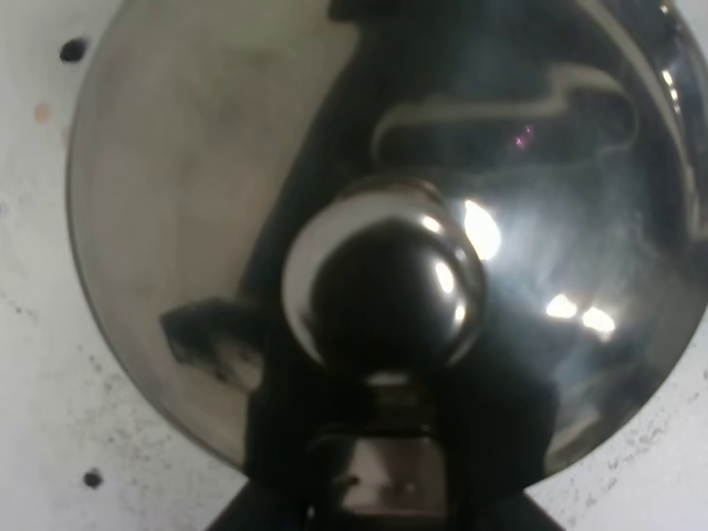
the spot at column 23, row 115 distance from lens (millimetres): 240
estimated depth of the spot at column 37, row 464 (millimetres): 262
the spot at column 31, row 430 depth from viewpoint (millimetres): 260
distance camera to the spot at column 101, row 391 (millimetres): 252
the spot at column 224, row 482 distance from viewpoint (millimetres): 250
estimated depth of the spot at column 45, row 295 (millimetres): 250
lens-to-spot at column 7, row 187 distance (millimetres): 246
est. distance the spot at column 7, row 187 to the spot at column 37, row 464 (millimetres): 106
